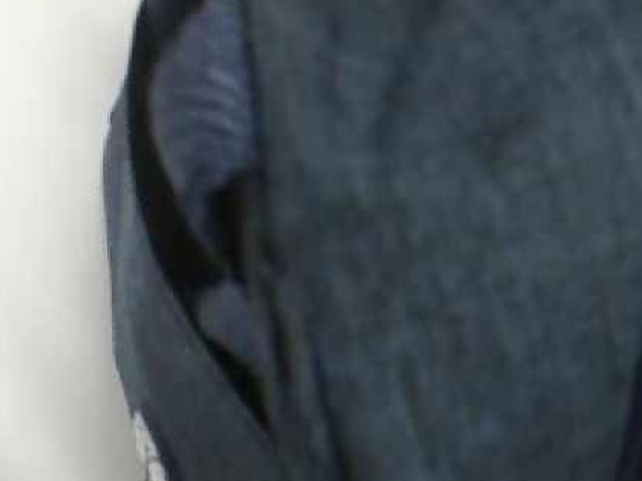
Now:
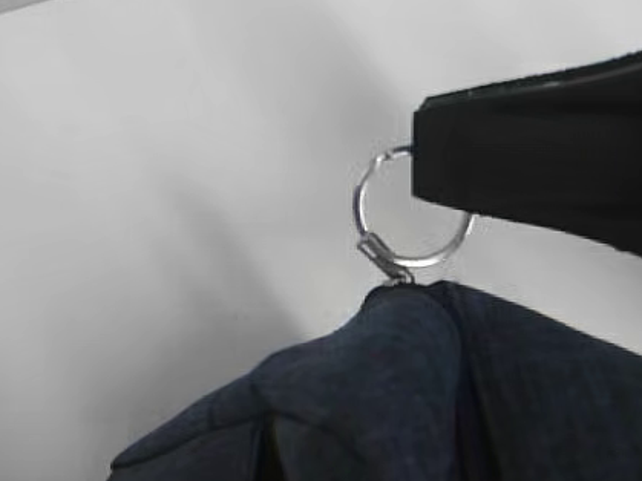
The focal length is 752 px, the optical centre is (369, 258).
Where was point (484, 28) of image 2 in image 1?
out of view
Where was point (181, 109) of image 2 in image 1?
out of view
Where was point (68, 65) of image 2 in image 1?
out of view
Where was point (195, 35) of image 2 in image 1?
out of view
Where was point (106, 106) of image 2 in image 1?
out of view
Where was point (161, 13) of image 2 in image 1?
out of view
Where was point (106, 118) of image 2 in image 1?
out of view
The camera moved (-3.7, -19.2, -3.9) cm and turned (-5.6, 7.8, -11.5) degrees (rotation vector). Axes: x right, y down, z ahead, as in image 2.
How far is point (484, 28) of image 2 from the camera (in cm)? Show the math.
Match in image 1: out of view, so can't triangulate
Estimated depth ≈ 48.7 cm
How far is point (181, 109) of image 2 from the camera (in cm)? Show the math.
Match in image 1: out of view, so can't triangulate
Estimated depth ≈ 40.9 cm
